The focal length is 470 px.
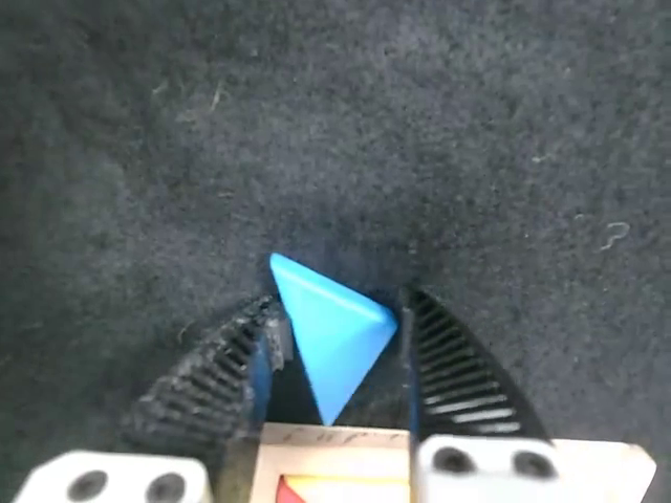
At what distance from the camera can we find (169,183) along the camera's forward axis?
110mm

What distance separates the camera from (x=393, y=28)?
0.103 metres

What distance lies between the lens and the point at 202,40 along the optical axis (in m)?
0.099

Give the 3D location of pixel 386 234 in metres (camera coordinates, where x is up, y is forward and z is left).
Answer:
(0.002, 0.120, -0.014)

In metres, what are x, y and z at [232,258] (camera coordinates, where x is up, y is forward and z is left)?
(-0.004, 0.118, 0.024)

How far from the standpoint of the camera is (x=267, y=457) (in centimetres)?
13.5

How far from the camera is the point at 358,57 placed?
0.104 meters

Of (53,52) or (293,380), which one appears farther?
(293,380)

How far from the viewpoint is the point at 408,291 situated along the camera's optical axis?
12.6cm

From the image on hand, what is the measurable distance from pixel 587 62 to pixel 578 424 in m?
0.110

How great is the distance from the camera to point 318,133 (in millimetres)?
109

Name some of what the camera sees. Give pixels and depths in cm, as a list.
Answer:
- light-blue triangle (333, 330): 12.3 cm

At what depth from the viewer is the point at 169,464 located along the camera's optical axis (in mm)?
74

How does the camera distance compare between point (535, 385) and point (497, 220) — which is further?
point (535, 385)

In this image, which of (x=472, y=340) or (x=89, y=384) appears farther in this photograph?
(x=89, y=384)

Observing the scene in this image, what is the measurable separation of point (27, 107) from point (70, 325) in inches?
2.08

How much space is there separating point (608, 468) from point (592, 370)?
0.039m

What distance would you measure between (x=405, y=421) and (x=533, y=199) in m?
0.074
